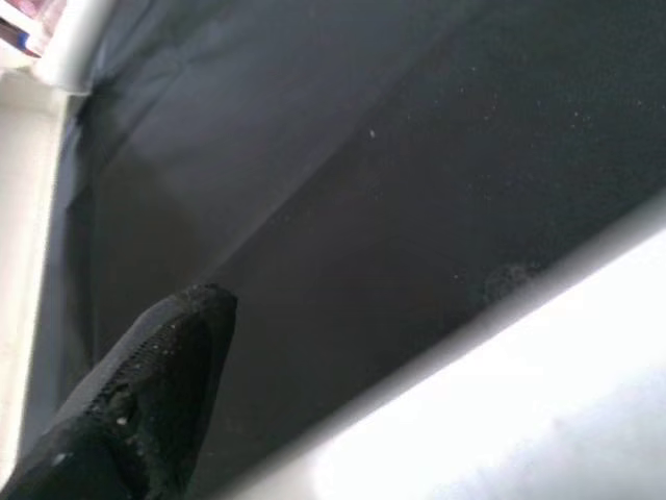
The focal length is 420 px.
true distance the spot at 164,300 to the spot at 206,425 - 0.026 metres
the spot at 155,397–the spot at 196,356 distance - 0.012 metres
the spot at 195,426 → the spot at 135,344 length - 0.020 metres
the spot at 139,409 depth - 0.063 metres
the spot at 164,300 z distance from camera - 0.088 metres
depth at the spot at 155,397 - 0.066 metres
